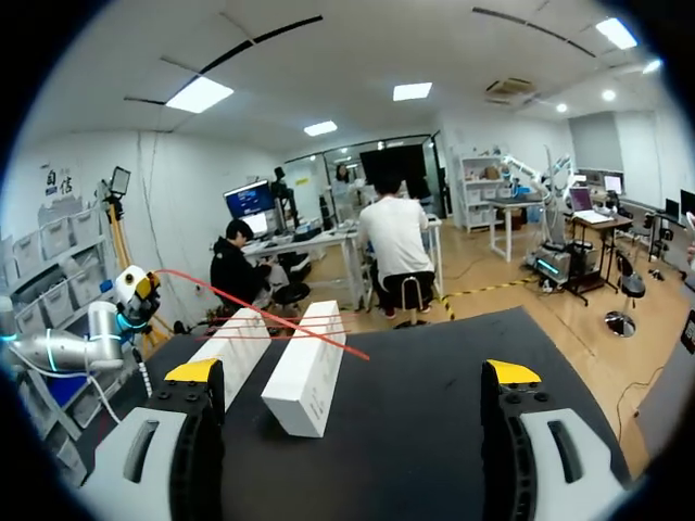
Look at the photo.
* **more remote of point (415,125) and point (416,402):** point (415,125)
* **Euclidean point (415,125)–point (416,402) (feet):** 19
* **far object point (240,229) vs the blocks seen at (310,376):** point (240,229)
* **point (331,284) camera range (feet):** 9
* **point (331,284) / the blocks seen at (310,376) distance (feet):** 8
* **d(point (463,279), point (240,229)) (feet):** 8
